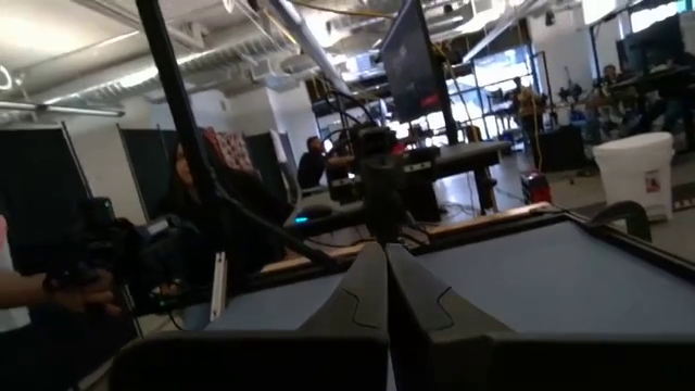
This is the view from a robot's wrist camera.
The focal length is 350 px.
Work out how much farther the point at <134, 77> lies from the camera than the point at <404, 295> does.
[A] 7.92 m
[B] 13.44 m
[C] 4.67 m
[D] 22.78 m
-> C
Work out how much farther the point at <368, 91> lies from the camera than the point at <178, 42> does.
[A] 0.12 m
[B] 0.22 m
[C] 0.39 m
[D] 0.69 m
-> D
Work out how much farther the point at <39, 205> lies from the camera than the point at <661, 340> does.
[A] 1.58 m
[B] 2.30 m
[C] 1.09 m
[D] 3.36 m
-> B
Is the point at <648, 185> more distant from the camera than 5.4 m?
[A] Yes
[B] No
-> B
Please estimate how far the point at <661, 340> lies from the point at <404, 295>.
[A] 0.05 m
[B] 0.10 m
[C] 0.02 m
-> A
The point at <368, 91> from the point at <134, 77>, distance?
[A] 3.21 m
[B] 0.79 m
[C] 1.26 m
[D] 2.01 m
-> A
